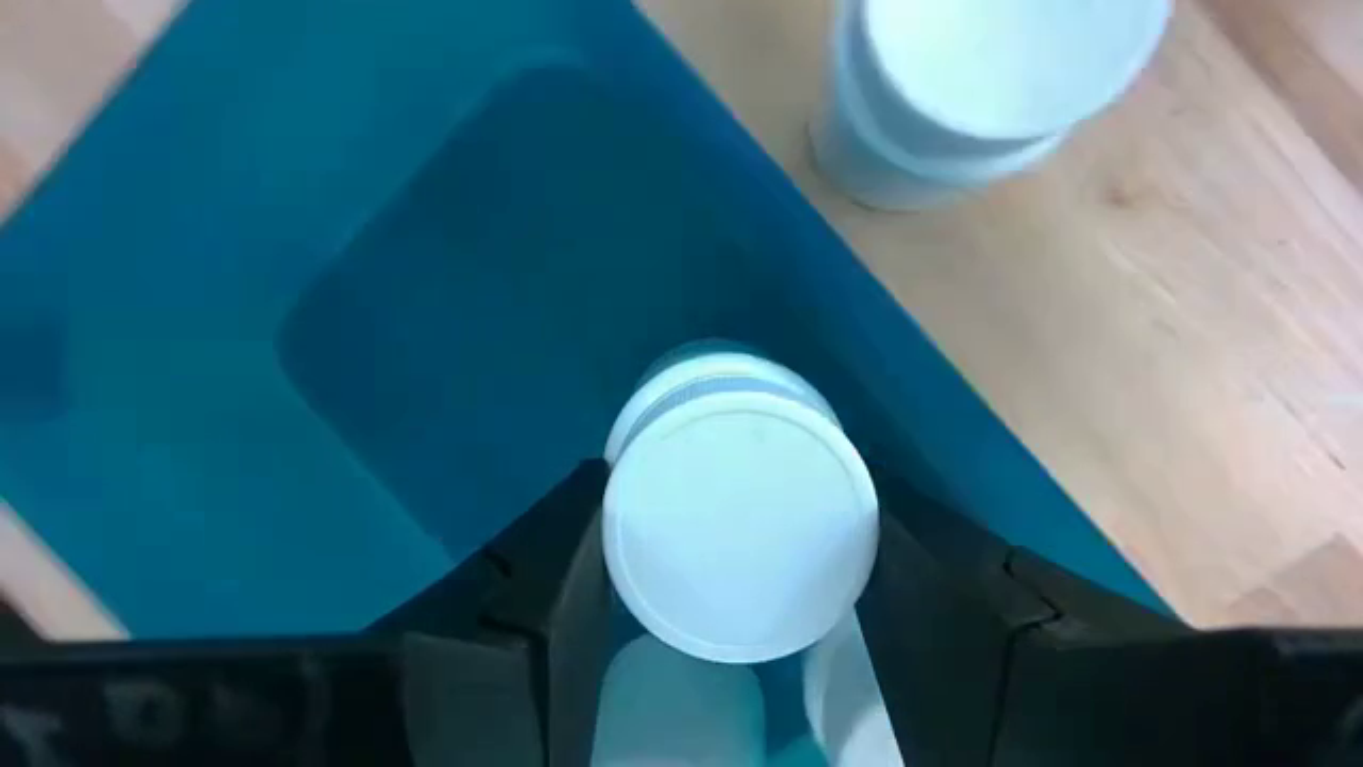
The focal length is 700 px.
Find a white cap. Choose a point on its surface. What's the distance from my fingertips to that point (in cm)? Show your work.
Where the fingertips would meet: at (744, 502), depth: about 10.9 cm
White cap: at (740, 531), depth: about 8.8 cm
Ahead = object depth - fingertip depth = 8.8 - 10.9 = -2.1 cm
Right of the fingertips: about -0.3 cm
Down from the fingertips: about 0.0 cm
Distance = sqrt(ahead^2 + right^2 + down^2) = sqrt((-2.1)^2 + (-0.3)^2 + 0.0^2) = 2.1 cm
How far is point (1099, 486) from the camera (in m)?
0.155
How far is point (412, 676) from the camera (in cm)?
3.6
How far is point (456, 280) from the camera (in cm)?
16.6
